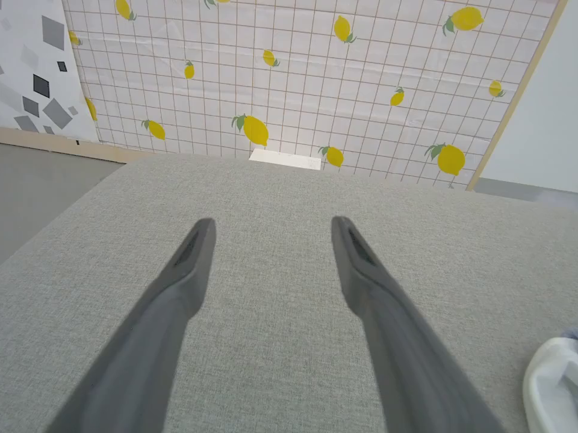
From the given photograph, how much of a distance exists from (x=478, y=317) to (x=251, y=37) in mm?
792

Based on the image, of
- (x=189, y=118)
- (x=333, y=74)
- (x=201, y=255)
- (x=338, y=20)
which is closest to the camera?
(x=201, y=255)

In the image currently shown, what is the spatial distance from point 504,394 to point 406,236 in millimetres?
153

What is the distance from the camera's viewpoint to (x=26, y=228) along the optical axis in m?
0.766

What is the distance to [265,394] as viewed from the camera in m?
0.181

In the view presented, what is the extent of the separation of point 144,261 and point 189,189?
0.402ft

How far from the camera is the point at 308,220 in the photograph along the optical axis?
0.320 metres

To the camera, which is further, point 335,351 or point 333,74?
point 333,74

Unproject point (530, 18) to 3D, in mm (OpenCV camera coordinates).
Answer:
(562, -459, 677)

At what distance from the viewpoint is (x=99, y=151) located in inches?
40.39

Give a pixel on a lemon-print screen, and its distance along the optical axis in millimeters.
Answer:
(300,90), 824 millimeters

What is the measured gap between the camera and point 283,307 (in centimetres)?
23.0

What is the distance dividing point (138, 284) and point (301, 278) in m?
0.136

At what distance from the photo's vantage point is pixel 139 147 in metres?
0.995

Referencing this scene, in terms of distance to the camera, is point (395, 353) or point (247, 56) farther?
point (247, 56)

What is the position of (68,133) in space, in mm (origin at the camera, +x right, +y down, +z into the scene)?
(-817, -309, 996)

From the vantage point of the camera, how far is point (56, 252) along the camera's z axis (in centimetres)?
25.6

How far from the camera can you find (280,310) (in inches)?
8.96
